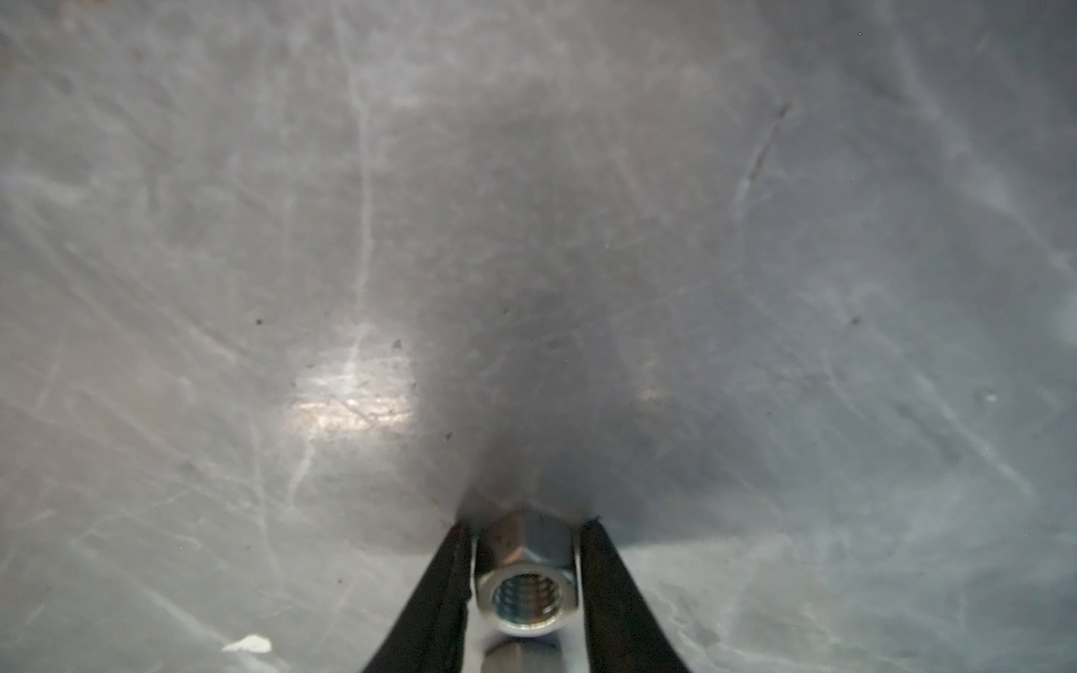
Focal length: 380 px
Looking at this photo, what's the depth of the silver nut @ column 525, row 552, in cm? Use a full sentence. The silver nut @ column 525, row 552 is at a depth of 8.5 centimetres.
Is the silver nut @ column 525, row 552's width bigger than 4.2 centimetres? No
